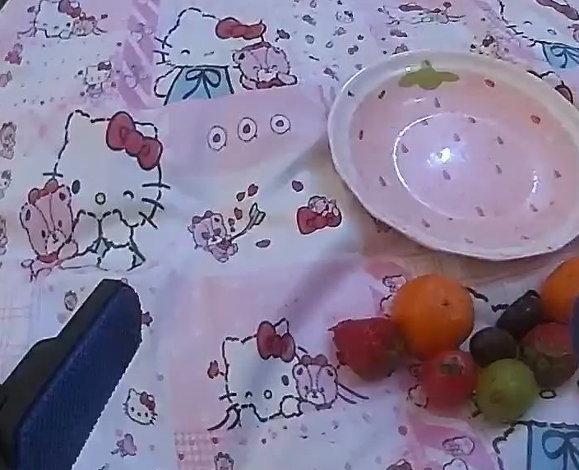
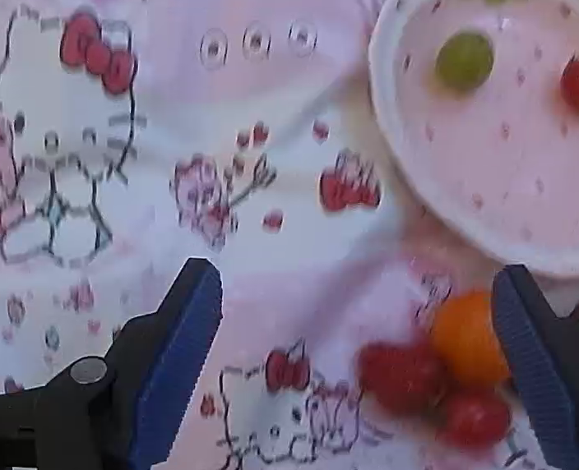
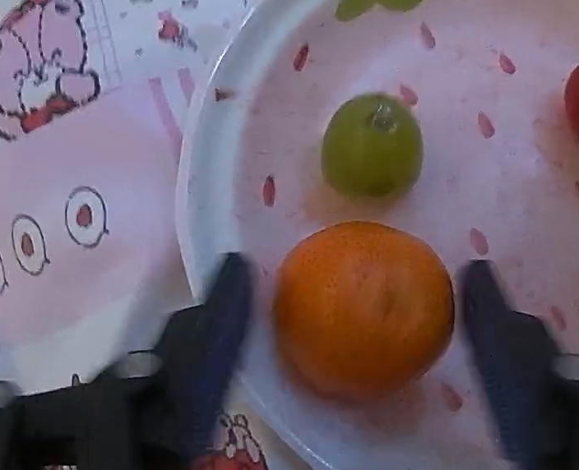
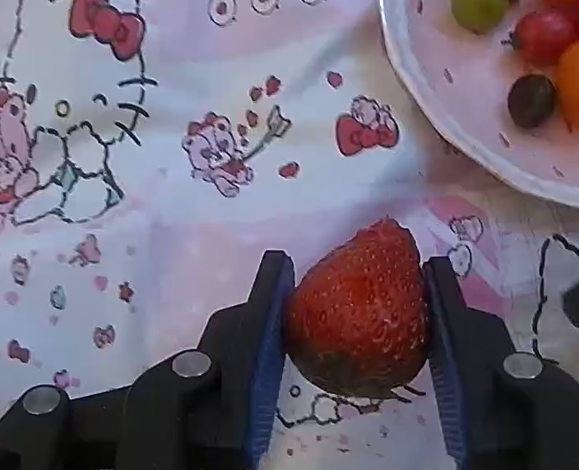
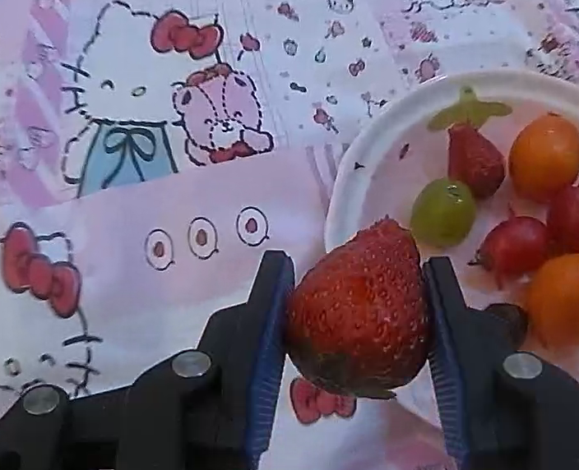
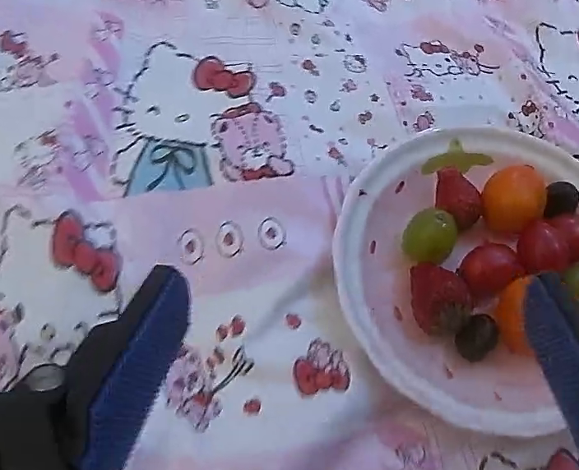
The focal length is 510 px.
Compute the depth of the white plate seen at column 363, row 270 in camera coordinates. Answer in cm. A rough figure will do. 27cm
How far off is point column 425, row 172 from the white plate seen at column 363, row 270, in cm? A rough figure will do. 8cm
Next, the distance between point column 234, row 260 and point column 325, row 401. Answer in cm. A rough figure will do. 9cm
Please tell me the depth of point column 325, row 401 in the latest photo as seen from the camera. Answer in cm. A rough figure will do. 23cm
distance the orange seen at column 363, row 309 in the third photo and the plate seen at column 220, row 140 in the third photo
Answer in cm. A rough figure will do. 7cm
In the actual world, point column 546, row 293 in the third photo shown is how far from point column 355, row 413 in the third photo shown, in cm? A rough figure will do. 7cm
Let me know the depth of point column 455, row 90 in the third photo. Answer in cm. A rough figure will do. 16cm
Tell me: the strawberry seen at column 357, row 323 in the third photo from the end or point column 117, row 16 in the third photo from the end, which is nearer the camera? the strawberry seen at column 357, row 323 in the third photo from the end
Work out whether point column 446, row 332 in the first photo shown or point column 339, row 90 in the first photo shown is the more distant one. point column 339, row 90 in the first photo shown
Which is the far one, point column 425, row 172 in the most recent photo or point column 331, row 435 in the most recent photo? point column 425, row 172 in the most recent photo
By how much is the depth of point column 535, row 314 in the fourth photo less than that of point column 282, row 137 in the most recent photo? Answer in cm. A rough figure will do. 11cm
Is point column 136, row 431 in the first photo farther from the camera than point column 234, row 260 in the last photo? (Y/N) N
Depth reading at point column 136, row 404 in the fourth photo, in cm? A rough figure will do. 7cm
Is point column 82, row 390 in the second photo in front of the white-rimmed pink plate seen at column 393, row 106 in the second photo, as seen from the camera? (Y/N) Y
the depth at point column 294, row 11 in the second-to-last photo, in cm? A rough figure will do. 28cm
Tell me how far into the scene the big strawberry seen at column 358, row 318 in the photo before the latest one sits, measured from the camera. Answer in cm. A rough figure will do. 10cm
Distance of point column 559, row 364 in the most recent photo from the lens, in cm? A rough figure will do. 9cm
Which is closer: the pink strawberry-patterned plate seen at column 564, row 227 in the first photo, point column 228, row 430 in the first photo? point column 228, row 430 in the first photo
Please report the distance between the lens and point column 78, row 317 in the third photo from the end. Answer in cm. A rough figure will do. 18cm
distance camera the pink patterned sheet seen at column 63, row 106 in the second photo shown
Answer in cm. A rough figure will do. 22cm
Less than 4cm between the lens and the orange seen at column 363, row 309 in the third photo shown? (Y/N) N
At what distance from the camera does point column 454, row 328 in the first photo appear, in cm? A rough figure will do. 24cm
